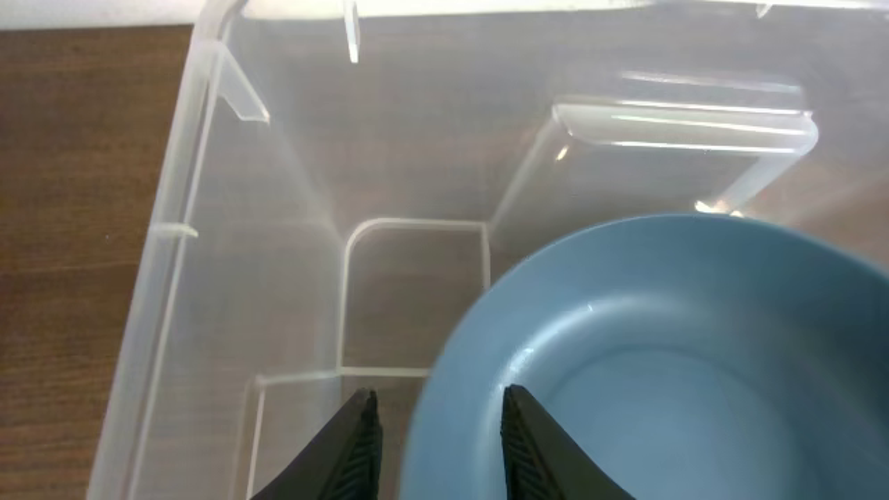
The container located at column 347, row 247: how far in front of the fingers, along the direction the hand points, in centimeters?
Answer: I'd say 13.2 cm.
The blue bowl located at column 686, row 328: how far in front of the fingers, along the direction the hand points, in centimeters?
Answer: I'd say 2.8 cm.
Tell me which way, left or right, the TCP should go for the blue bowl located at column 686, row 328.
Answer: Pretty sure it's right.
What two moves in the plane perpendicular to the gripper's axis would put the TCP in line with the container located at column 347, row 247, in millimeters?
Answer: In the gripper's own frame, pointing the fingers straight at the container located at column 347, row 247 calls for a shift of 48 mm to the left and 26 mm down.
